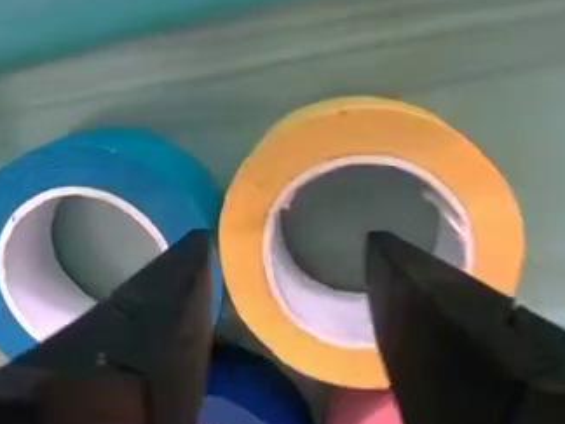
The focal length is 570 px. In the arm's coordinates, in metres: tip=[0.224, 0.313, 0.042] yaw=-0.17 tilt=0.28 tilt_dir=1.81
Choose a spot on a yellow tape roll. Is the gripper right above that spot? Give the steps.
Yellow tape roll: at (307, 318)
Spot straight below the gripper: (295, 236)
Gap right in the image ≈ 0.004 m
Gap up in the image ≈ -0.015 m
Image right, in the arm's axes = (cos(yaw), sin(yaw)) = (cos(-0.17), sin(-0.17)) = (0.986, -0.169)
Image up, in the arm's axes = (-sin(yaw), cos(yaw)) = (0.169, 0.986)
Move = gap right * image right + gap up * image up = 0.004 * (0.986, -0.169) + (-0.015) * (0.169, 0.986) = (0.001, -0.015) m
Target = tip + move = (0.224, 0.313) + (0.001, -0.015) = (0.225, 0.298) m
Distance to move = sqrt(0.001^2 + (-0.015)^2) = 0.015 m
Lined up (within 0.02 m)? 0.015 < 0.02, so yes
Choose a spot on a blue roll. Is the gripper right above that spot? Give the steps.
Blue roll: at (257, 419)
Spot straight below the gripper: (295, 236)
Gap right in the image ≈ -0.009 m
Gap up in the image ≈ -0.039 m
Image right, in the arm's axes = (cos(yaw), sin(yaw)) = (cos(-0.17), sin(-0.17)) = (0.986, -0.169)
Image up, in the arm's axes = (-sin(yaw), cos(yaw)) = (0.169, 0.986)
Move = gap right * image right + gap up * image up = -0.009 * (0.986, -0.169) + (-0.039) * (0.169, 0.986) = (-0.015, -0.037) m
Target = tip + move = (0.224, 0.313) + (-0.015, -0.037) = (0.209, 0.276) m
Distance to move = sqrt((-0.015)^2 + (-0.037)^2) = 0.040 m
Lined up (within 0.02 m)? 0.040 >= 0.02, so no
